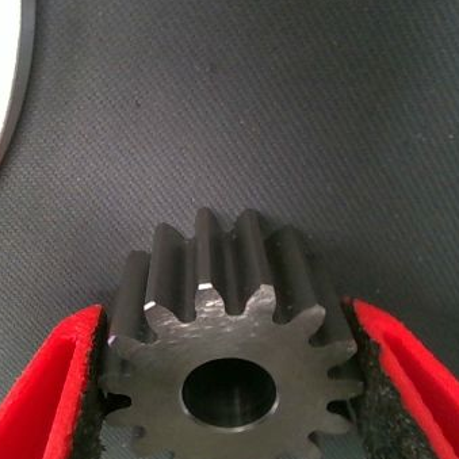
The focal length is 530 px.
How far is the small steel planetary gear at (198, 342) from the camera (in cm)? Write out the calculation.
Actual span ≈ 3.7 cm
Edge pixels: (108, 340), (355, 347)
Apparent span = sqrt((355 - 108)^2 + (347 - 340)^2) = 247 px
Depth = focal length * actual span / apparent span = 530 * 3.7 / 247 = 7.9 cm
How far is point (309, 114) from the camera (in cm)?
8.3
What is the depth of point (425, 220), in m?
0.09
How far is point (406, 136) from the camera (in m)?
0.08
